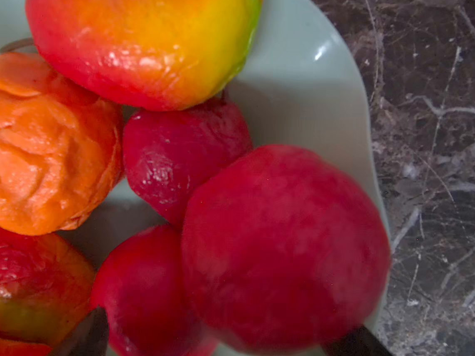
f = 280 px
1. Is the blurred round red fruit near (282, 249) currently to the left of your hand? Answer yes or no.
no
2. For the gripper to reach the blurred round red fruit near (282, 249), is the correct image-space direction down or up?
up
